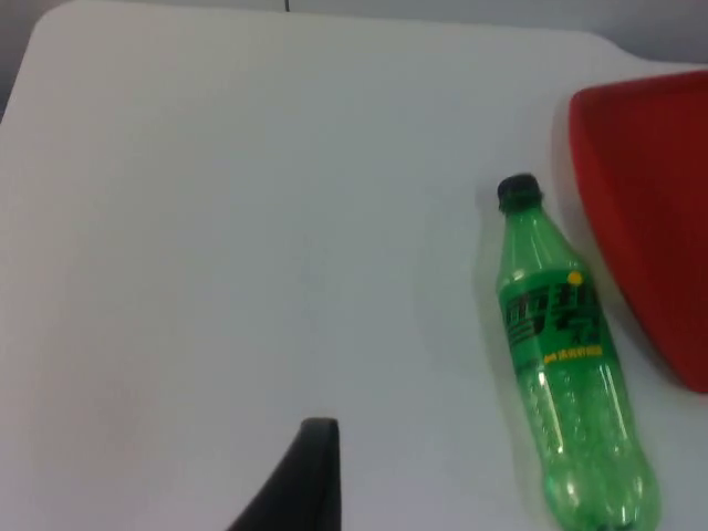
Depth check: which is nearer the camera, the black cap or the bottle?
bottle
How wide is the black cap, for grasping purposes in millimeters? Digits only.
28
